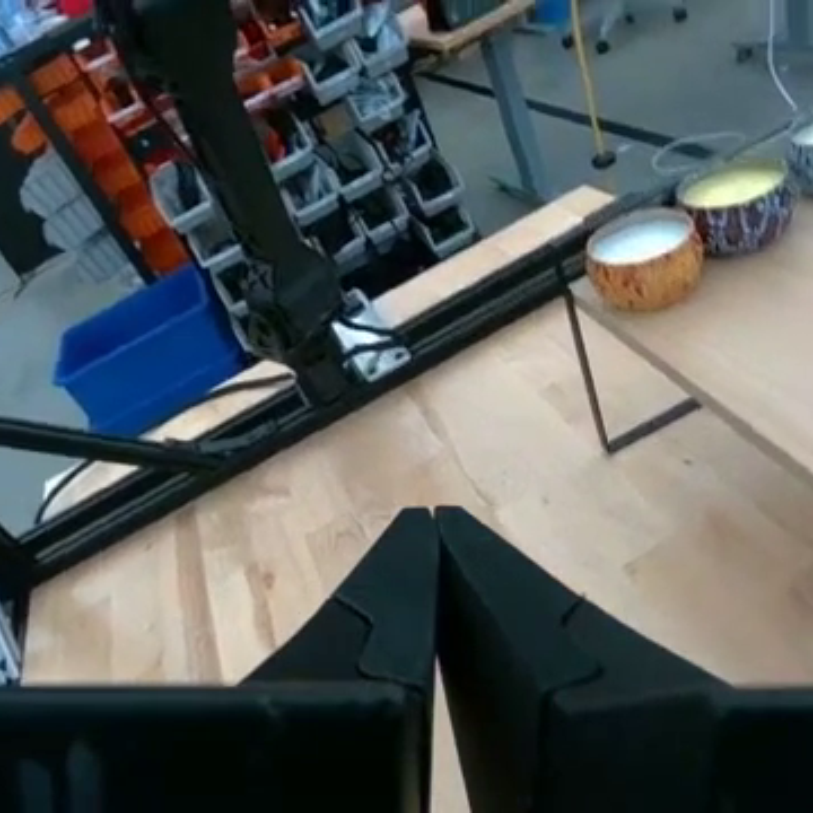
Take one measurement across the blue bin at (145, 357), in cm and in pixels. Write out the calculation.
Actual size ≈ 52.1 cm
Edge pixels: (74, 398), (224, 315)
Size in the image = sqrt((224 - 74)^2 + (398 - 315)^2) = 171 px
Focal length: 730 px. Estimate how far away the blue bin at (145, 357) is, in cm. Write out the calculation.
Depth = focal length * actual size / size in the image = 730 * 52.1 / 171 = 222.4 cm
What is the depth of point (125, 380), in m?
2.212
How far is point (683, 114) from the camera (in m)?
2.831
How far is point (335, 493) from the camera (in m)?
0.643
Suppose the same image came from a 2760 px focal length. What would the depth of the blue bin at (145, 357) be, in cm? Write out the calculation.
Depth = focal length * actual size / size in the image = 2760 * 52.1 / 171 = 840.9 cm
